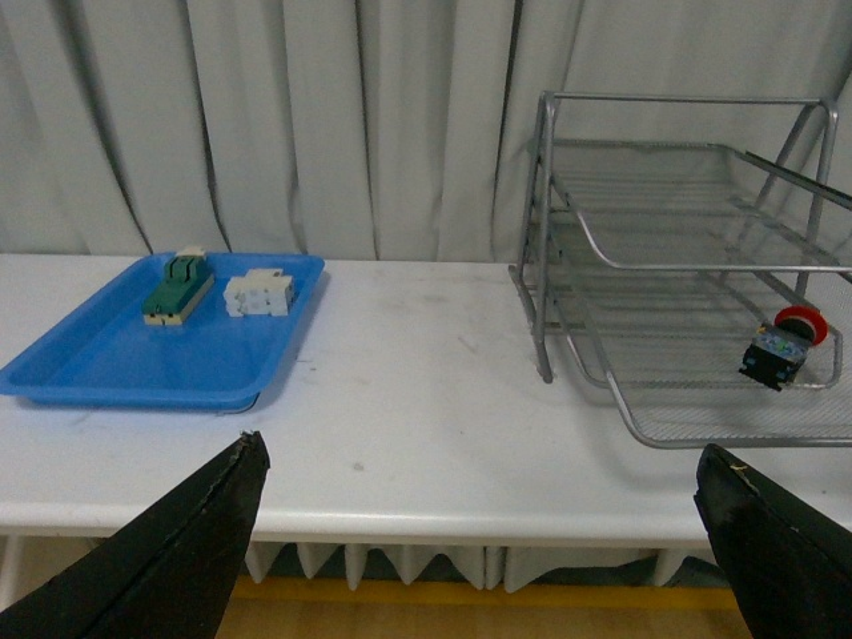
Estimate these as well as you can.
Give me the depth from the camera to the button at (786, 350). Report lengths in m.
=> I'd estimate 0.39 m.
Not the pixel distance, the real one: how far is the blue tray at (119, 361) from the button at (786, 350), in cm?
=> My estimate is 62 cm.
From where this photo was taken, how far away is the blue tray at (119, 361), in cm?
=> Close to 57 cm.
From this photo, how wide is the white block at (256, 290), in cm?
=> About 8 cm across.
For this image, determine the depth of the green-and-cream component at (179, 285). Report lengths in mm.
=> It's about 670 mm away.
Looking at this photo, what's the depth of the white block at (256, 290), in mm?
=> Approximately 647 mm.
